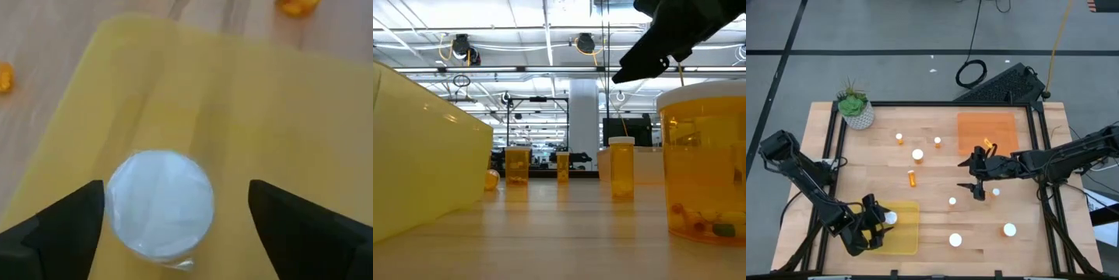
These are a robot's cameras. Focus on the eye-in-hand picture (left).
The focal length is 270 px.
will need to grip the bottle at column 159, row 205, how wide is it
About 4.6 centimeters
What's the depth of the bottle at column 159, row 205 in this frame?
About 11.3 centimeters
